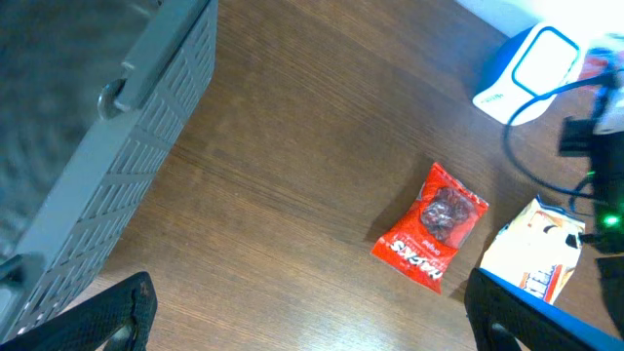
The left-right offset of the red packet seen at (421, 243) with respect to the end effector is 153 mm right.
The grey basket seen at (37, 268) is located 138 mm from the end effector's fingertips.
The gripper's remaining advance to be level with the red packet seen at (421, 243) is 290 mm.
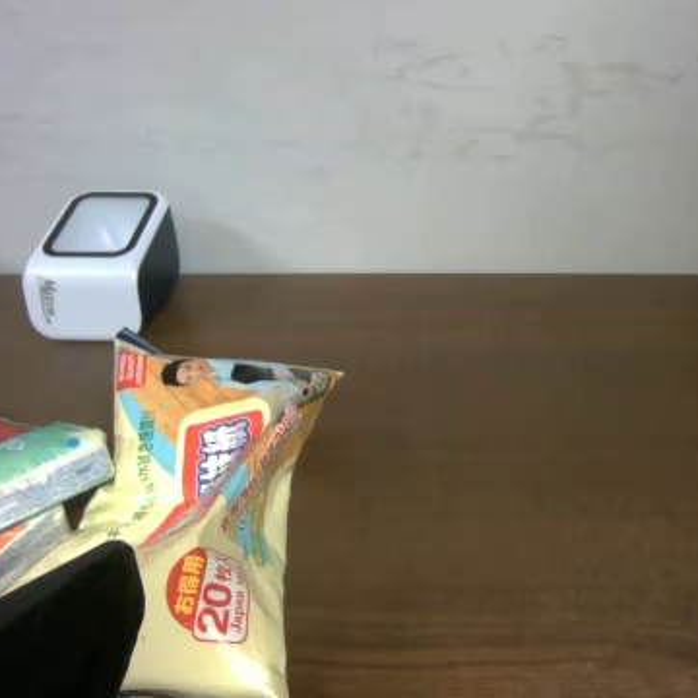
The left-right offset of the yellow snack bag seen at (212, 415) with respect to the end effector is 124 mm left.
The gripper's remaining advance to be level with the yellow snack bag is 217 mm.
